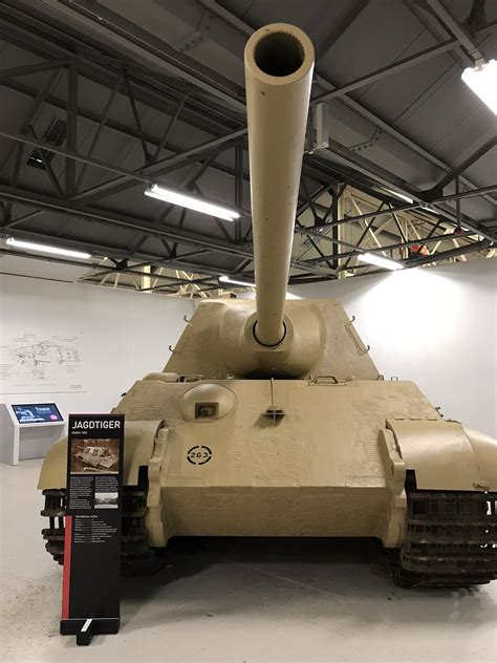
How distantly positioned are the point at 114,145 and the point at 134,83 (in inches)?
59.0

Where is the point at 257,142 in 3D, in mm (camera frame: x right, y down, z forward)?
(42, -889, 2691)

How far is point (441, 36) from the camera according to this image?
6.11 m

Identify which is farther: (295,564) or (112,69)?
(112,69)

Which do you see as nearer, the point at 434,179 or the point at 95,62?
the point at 95,62

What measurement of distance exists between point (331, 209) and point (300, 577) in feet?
26.9

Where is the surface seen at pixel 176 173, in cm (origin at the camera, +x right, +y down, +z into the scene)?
(-141, -309, 1121)

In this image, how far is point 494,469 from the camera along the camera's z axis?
4.49 metres

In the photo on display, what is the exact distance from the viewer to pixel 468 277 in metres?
12.6

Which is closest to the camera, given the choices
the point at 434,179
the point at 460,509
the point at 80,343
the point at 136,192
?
the point at 460,509

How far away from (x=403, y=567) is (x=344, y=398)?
1.53 meters

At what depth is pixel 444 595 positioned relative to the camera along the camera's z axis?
17.1ft

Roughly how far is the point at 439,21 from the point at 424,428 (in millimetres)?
3690

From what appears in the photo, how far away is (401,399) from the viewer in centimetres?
551

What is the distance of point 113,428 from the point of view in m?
4.47

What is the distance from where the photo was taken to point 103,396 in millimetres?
15094

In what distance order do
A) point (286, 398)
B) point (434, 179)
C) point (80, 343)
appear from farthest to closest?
1. point (80, 343)
2. point (434, 179)
3. point (286, 398)

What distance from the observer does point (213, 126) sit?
996cm

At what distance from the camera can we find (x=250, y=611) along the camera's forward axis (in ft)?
15.9

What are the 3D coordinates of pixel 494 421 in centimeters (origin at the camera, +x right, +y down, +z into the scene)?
(512, 187, 1192)

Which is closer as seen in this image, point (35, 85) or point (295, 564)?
point (295, 564)

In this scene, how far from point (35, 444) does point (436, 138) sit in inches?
409

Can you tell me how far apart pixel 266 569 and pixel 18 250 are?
387 inches
